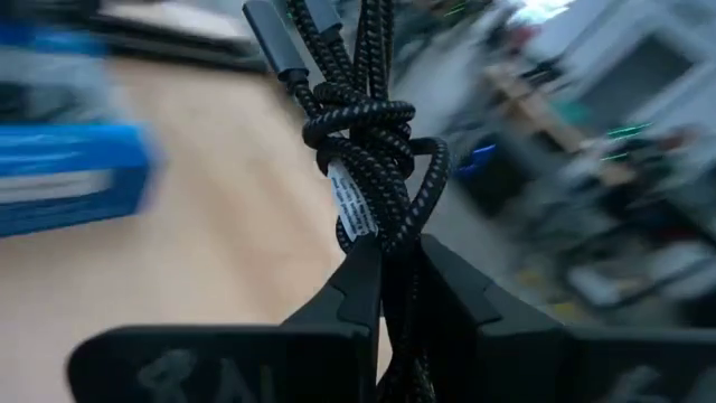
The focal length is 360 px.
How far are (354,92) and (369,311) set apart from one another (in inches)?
2.95

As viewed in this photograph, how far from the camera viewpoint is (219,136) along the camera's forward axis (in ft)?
1.60

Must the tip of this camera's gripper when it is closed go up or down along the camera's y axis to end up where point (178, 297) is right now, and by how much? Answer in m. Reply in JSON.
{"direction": "down", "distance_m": 0.062}

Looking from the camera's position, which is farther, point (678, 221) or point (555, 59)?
point (555, 59)

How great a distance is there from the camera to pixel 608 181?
2.68 m

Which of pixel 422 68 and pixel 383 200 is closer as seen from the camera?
pixel 383 200

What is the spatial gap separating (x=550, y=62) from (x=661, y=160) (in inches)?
44.55

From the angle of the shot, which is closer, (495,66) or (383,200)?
(383,200)

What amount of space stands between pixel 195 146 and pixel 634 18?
3631 mm

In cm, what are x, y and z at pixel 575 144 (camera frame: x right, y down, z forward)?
(165.5, -43.6, 274.5)

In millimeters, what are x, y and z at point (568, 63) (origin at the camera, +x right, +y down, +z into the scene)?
(1752, -1154, 2992)

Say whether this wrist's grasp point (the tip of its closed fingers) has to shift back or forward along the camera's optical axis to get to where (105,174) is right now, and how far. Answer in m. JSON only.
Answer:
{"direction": "forward", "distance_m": 0.170}

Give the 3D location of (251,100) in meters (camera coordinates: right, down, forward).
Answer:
(-0.174, -0.167, 0.593)

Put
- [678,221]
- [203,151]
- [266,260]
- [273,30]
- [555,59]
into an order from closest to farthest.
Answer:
[273,30] < [266,260] < [203,151] < [678,221] < [555,59]

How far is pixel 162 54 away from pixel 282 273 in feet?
1.27

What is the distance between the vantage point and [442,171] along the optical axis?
107 mm

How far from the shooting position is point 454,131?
318.9cm

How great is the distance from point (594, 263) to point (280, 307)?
3.08 m

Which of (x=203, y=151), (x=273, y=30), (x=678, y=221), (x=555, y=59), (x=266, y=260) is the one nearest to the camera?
(x=273, y=30)

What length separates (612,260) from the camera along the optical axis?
2.72 meters

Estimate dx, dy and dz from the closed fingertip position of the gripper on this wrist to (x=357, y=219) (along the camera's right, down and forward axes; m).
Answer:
(-0.011, -0.013, 0.004)

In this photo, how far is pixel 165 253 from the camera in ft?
1.08

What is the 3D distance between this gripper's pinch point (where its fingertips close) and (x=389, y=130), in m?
0.04

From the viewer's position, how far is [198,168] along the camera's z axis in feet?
1.39

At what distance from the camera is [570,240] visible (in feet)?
9.21

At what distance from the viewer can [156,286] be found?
12.02 inches

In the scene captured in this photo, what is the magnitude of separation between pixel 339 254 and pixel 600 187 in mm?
2913
